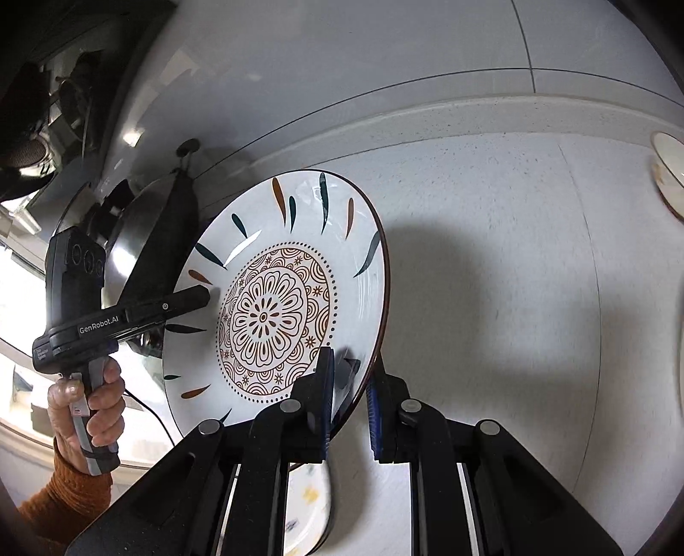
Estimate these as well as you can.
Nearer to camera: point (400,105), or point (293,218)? point (293,218)
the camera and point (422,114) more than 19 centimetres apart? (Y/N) Y
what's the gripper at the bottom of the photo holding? a patterned plate
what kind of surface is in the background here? it's a pale, off-white countertop with a tiled wall behind it.
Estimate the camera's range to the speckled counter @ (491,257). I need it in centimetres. 20.8 centimetres
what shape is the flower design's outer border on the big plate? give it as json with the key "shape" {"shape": "round"}
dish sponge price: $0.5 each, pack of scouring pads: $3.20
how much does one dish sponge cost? one dish sponge costs $0.5.
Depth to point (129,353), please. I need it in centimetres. 58.6 centimetres
